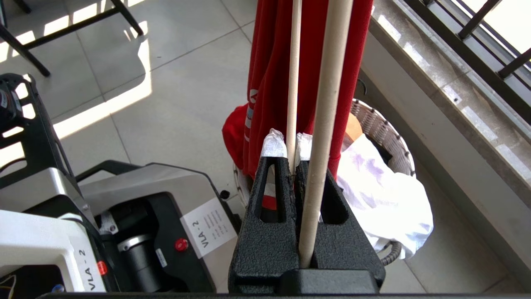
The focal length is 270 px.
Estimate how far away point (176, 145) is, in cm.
95.3
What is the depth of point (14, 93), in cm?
49.2
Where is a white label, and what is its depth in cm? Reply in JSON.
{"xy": [209, 227], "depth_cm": 61.4}
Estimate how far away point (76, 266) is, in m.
0.368
